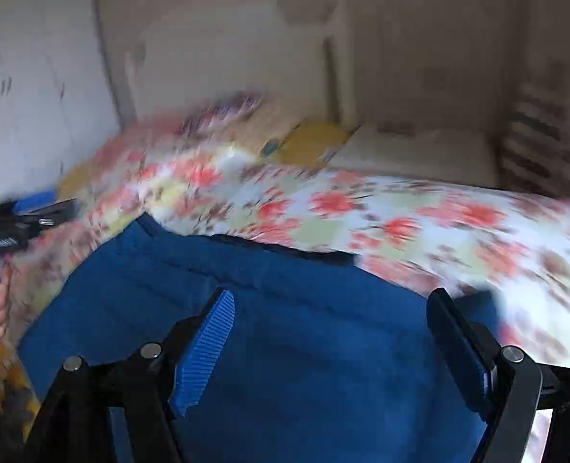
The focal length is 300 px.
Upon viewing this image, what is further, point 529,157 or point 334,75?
point 334,75

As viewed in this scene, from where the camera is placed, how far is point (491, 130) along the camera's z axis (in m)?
0.89

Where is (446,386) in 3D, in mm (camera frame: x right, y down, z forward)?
(125, 129, 192)

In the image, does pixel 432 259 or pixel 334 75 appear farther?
pixel 334 75

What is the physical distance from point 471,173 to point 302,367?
0.76 meters

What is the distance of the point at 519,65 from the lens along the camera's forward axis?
67.8 centimetres

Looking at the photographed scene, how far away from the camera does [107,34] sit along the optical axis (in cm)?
150.5

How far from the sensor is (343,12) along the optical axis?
870mm

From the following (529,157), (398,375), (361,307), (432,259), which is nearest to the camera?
(398,375)

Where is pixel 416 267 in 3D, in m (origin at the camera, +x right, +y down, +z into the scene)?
(0.154, 0.045, 0.327)

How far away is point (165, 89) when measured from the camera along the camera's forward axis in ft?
4.99

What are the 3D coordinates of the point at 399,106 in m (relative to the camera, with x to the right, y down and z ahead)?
(0.437, -0.489, 1.021)

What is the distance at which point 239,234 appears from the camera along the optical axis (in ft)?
1.48

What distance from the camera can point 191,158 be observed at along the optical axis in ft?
2.11

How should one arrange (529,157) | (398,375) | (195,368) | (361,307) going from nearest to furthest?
(195,368), (398,375), (361,307), (529,157)

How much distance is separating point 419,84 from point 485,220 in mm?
817

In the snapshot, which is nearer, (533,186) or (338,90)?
(533,186)

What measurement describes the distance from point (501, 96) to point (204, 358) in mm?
1195

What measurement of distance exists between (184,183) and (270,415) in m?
0.50

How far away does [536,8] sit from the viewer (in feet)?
1.31

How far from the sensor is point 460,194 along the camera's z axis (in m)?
0.42

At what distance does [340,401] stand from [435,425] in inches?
3.10

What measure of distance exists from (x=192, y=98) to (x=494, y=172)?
1.47 metres
